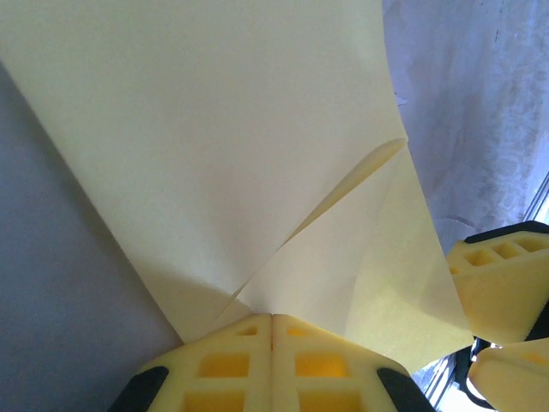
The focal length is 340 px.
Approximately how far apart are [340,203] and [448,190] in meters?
0.10

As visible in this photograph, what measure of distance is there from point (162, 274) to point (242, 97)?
4.1 cm

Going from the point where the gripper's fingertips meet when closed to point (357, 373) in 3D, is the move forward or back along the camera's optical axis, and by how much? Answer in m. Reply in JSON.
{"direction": "back", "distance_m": 0.032}

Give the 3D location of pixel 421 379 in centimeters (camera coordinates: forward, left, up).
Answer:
(22.6, -10.3, -11.6)

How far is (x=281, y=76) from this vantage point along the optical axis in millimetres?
79

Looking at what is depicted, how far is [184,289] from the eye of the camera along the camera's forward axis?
73 mm

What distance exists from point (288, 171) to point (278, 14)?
0.119 feet

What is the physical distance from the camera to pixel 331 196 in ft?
0.34

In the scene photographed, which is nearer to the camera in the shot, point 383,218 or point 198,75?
point 198,75

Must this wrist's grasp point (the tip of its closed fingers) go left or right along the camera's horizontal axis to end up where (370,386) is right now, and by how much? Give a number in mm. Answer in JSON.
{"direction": "right", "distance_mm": 17}

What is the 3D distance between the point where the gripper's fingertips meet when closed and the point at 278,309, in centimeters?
0.7

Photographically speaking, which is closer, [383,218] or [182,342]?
[182,342]

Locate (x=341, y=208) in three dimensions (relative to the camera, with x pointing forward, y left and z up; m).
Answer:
(0.109, -0.024, 0.000)

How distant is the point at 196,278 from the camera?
7.5cm

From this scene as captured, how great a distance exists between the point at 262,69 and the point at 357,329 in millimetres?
104

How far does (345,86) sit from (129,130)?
0.06 metres

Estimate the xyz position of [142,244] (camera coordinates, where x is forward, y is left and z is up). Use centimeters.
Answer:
(6.4, 2.4, -0.7)

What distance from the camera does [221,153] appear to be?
0.07 m

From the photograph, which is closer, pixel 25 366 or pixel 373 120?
pixel 25 366

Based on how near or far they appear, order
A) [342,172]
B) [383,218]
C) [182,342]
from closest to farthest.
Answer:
1. [182,342]
2. [342,172]
3. [383,218]

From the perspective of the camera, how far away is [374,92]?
109mm

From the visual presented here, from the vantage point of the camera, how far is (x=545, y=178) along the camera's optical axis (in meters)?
0.44

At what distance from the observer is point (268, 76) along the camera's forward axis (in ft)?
0.25

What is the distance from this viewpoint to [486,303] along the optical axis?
145 millimetres

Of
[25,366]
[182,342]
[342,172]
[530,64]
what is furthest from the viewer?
[530,64]

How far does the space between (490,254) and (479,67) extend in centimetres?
9.8

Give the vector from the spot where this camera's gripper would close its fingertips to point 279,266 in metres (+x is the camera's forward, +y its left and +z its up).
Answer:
(0.000, -0.002, 0.018)
